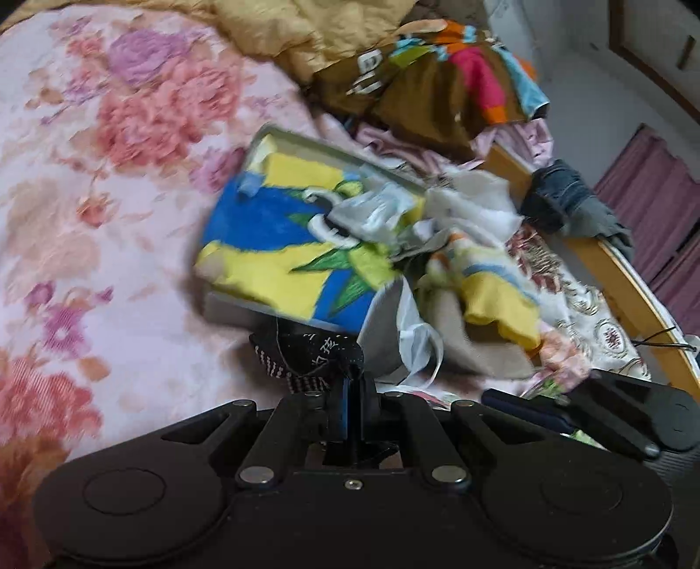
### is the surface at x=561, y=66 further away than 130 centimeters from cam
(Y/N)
Y

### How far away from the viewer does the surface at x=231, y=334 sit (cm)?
19.7

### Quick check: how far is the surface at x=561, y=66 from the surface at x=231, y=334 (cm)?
340.5

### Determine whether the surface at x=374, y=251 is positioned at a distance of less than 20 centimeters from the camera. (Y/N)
N

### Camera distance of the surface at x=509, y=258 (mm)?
279

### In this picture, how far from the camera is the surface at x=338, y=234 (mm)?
324

